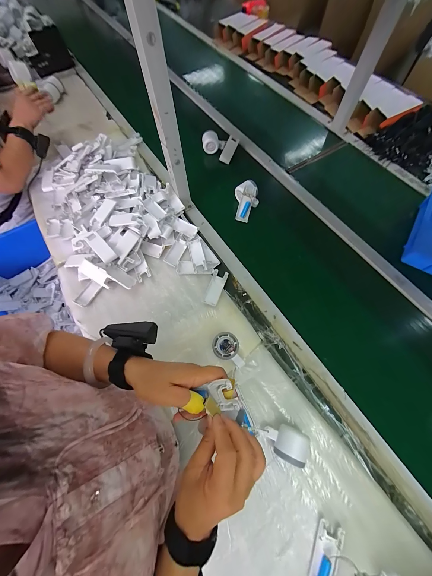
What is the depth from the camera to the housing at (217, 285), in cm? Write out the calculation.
Edges: (225, 272), (212, 306)
Real size across the view ~ 9.7 cm
Size in pixels = sqrt((225 - 212)**2 + (306 - 272)**2) = 36 px
Focal length ~ 210 px
Distance from the camera = focal length * real size / size in pixels = 210 * 9.7 / 36 = 56.6 cm
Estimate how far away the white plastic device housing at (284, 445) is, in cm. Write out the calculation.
Edges: (263, 428), (309, 455)
Real size across the view ~ 10.4 cm
Size in pixels = sqrt((309 - 263)**2 + (455 - 428)**2) = 53 px
Distance from the camera = focal length * real size / size in pixels = 210 * 10.4 / 53 = 41.2 cm
